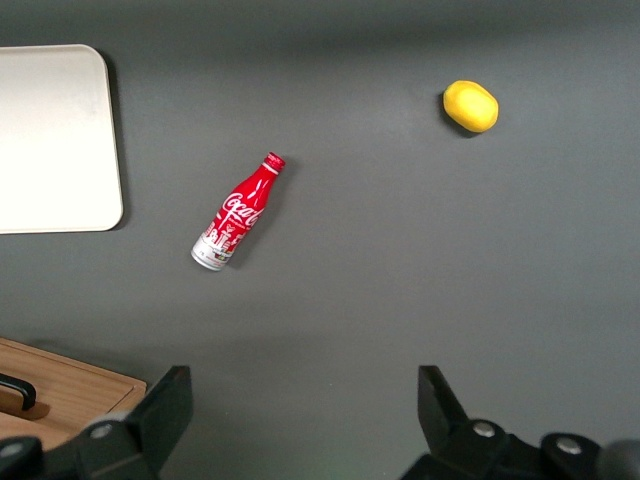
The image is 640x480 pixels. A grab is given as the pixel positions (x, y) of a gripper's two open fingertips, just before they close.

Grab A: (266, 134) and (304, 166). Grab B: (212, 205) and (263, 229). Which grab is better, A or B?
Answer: B

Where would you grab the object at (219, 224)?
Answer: [[222, 196], [262, 225]]

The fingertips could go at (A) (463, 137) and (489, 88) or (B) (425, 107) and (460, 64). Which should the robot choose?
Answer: A

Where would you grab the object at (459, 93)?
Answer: [[451, 129], [484, 86]]

